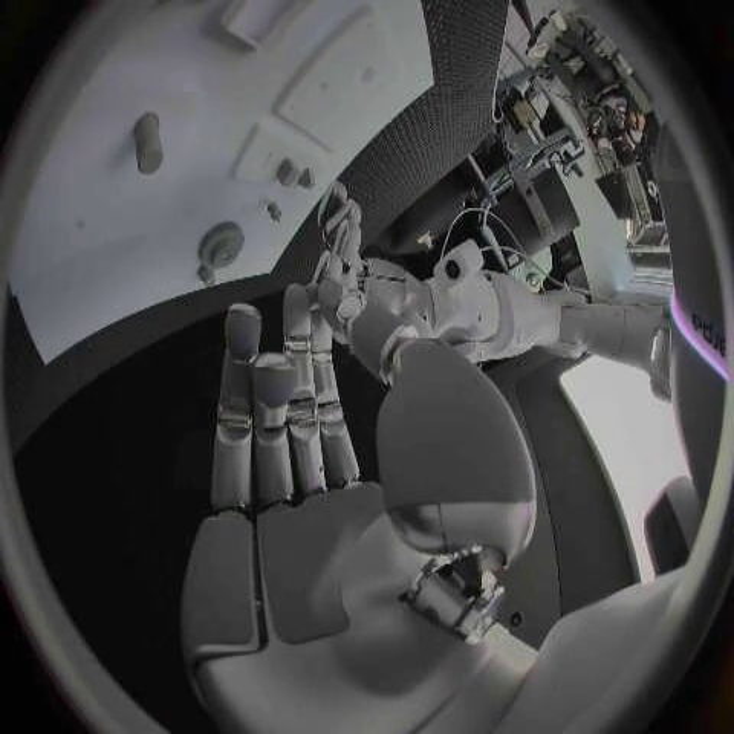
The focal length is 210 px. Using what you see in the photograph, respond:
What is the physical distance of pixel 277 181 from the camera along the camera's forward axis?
19.1 cm

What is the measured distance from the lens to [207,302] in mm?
293

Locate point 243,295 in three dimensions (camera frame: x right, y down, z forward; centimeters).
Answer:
(-24.9, -12.0, 38.7)

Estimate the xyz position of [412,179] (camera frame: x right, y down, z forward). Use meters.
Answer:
(0.126, -0.372, 0.425)

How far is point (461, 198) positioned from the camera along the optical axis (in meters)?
1.04

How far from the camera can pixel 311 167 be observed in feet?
0.69

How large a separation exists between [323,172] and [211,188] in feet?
0.51

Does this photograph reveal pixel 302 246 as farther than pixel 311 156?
Yes

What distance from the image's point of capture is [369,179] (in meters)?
0.33

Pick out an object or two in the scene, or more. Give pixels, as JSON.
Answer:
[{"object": "board", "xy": [92, 230]}, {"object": "short peg", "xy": [147, 141]}]

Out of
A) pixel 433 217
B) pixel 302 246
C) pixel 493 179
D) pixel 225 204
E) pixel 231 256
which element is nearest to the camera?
pixel 225 204

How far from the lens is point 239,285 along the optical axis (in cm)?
33.9

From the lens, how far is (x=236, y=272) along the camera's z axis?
0.953 ft

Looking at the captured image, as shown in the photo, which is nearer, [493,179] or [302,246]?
[302,246]

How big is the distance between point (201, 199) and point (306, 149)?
0.401 feet

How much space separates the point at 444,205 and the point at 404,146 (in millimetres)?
1030

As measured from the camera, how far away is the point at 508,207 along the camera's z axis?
808 millimetres

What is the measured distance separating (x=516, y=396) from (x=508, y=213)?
7.146 ft
